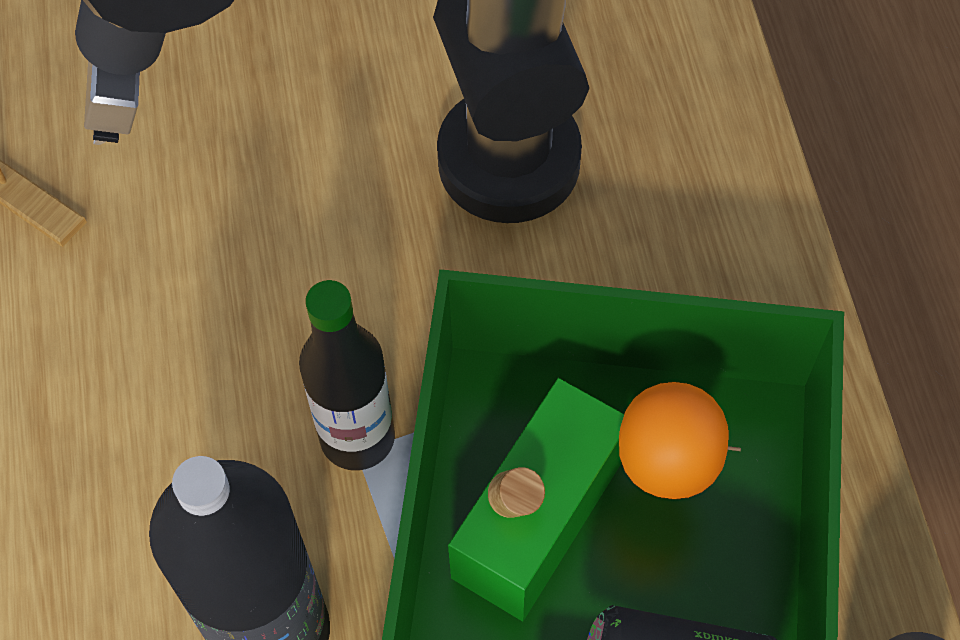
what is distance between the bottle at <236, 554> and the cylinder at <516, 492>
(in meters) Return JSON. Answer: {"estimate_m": 0.24}
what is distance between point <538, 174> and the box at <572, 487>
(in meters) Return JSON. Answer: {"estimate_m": 0.30}
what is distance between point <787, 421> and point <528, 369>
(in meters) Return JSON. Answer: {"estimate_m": 0.21}
